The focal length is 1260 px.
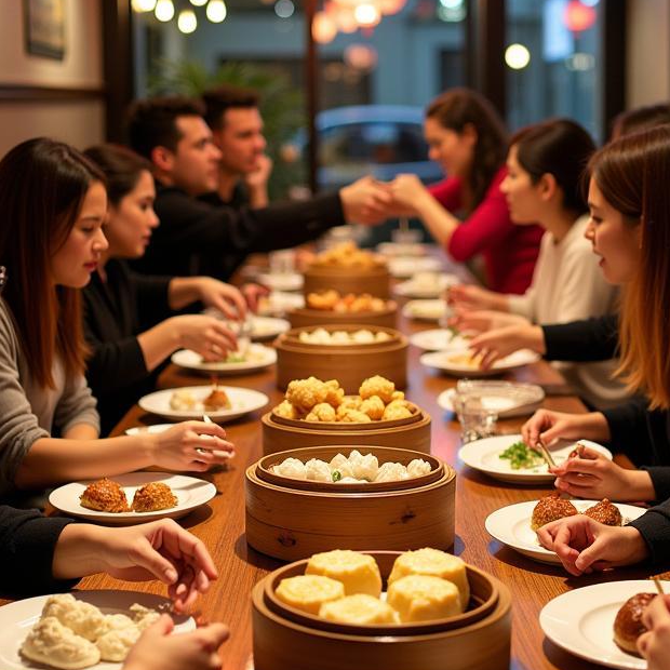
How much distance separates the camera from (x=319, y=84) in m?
8.32

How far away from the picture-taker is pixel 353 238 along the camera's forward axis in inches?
273

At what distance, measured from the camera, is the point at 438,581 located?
55.8 inches

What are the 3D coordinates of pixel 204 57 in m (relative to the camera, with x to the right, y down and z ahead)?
(-1.10, -2.35, 10.58)

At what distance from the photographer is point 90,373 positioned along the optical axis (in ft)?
10.3

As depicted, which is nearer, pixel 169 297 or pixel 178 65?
pixel 169 297

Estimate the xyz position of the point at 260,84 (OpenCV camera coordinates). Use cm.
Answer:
(-52, -174, 870)

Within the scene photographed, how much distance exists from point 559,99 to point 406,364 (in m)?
5.85

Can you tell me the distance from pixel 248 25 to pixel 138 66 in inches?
98.3

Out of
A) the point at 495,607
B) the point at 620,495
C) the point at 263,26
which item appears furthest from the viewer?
the point at 263,26

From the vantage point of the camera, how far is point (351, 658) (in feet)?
4.33

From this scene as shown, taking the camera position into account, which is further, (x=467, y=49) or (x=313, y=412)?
(x=467, y=49)

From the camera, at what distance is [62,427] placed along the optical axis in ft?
9.18

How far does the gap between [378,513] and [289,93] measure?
24.0ft

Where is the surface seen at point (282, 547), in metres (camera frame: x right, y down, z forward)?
(-0.07, 0.30, 1.77)

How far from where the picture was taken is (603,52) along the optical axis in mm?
8215

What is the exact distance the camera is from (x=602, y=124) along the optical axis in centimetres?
830

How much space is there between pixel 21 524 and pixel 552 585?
0.74 metres

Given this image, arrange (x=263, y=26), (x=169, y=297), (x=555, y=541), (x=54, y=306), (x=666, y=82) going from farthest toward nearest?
(x=263, y=26) → (x=666, y=82) → (x=169, y=297) → (x=54, y=306) → (x=555, y=541)

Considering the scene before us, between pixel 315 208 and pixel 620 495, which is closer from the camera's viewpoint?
pixel 620 495

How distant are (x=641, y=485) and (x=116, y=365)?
1.50 metres

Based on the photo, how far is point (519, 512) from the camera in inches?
78.0

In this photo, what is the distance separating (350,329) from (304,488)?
1.63m
